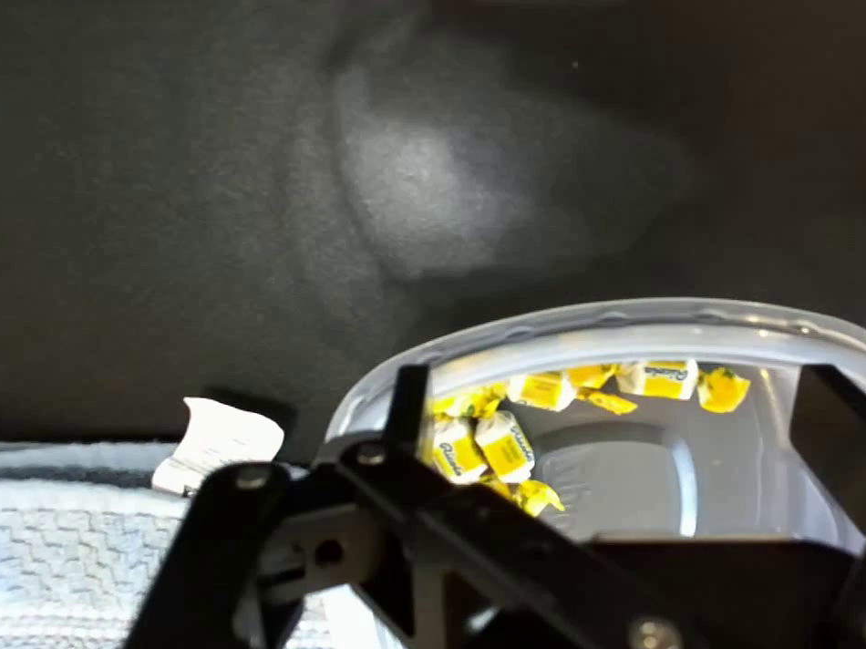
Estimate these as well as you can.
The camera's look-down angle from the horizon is 72 deg.
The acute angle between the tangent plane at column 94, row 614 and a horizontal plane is 4 deg.
